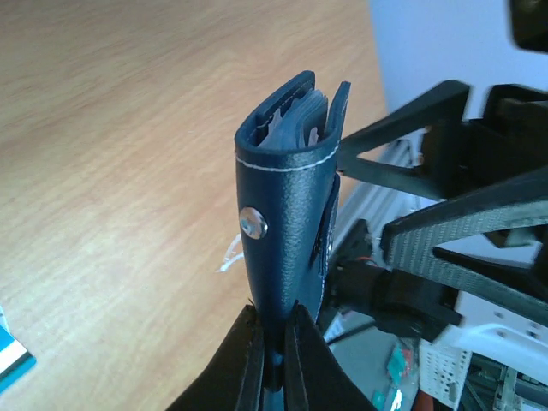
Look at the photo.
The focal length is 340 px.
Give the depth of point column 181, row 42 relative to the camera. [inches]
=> around 9.9 in
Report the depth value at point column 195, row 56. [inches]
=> around 10.3 in
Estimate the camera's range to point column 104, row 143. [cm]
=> around 21.8 cm
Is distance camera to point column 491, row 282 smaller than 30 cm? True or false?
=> true
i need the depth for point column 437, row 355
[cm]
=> around 71.9 cm
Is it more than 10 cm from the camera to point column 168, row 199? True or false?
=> true
